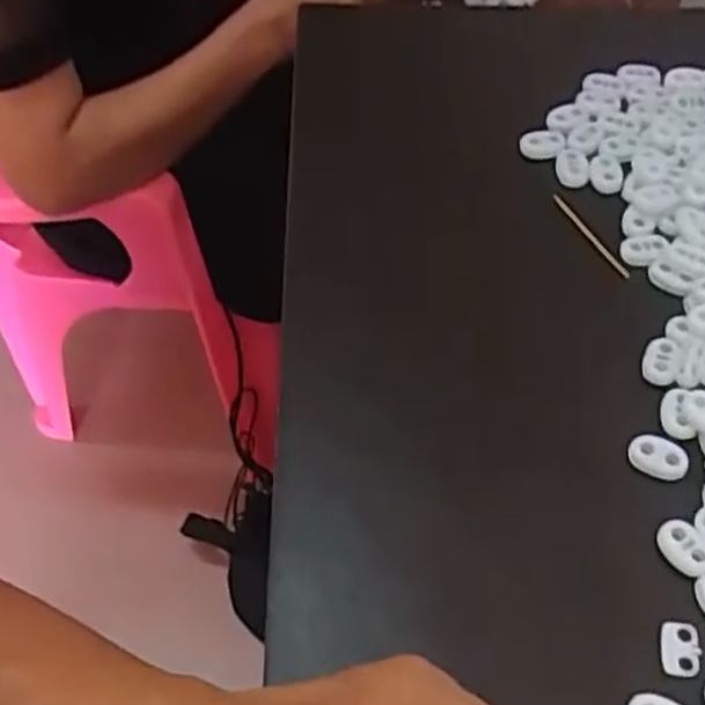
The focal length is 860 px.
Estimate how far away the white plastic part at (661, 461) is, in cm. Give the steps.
Endpoints: (629, 444), (687, 470)
Actual size ≈ 2.5 cm
Size in the image = √((687 − 629)² + (470 − 444)²) = 64 px
Distance from the camera = focal length × actual size / size in the image = 860 × 2.5 / 64 = 33.6 cm
